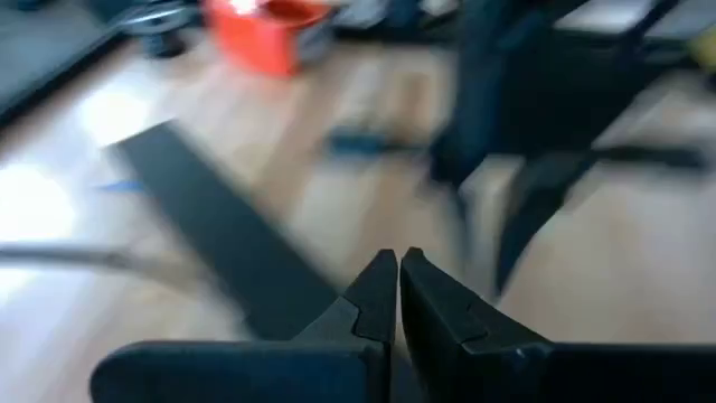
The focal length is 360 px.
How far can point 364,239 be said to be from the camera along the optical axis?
0.268 meters

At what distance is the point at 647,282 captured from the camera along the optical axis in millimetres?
238

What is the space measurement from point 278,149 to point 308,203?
7.3 centimetres

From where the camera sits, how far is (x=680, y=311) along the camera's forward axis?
225mm

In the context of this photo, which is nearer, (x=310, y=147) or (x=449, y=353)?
(x=449, y=353)

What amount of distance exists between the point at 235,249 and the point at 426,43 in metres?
0.344

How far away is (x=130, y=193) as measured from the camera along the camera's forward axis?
12.05 inches

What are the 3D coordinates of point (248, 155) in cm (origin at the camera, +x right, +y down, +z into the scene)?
(-10.2, -4.5, 33.1)

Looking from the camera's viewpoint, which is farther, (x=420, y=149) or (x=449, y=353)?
(x=420, y=149)

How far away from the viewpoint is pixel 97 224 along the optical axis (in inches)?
11.22

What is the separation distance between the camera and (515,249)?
19.6cm

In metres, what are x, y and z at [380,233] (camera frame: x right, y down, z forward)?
(0.015, 0.021, 0.271)

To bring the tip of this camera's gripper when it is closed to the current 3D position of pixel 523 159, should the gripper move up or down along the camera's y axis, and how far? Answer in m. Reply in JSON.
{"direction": "up", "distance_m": 0.042}

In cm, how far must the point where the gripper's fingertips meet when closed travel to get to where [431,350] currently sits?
3.9

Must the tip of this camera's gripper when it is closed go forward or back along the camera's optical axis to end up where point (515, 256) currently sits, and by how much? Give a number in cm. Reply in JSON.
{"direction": "forward", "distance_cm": 8.9}

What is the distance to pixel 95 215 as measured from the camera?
0.291 metres

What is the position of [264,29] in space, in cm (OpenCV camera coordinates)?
(-9.7, -17.8, 36.6)

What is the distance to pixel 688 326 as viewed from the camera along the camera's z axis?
219 mm

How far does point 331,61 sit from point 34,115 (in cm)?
32.4

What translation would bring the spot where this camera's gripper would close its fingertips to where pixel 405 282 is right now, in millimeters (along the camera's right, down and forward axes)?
(1, 0, -22)

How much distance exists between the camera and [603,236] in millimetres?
262

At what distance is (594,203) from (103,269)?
0.373 m

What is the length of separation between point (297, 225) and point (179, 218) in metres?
0.095

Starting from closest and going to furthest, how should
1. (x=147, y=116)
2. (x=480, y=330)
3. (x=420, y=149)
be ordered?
(x=480, y=330), (x=420, y=149), (x=147, y=116)

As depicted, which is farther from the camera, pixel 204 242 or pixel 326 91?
pixel 326 91

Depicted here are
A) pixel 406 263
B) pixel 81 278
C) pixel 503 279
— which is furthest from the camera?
pixel 81 278

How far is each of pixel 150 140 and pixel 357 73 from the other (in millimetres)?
227
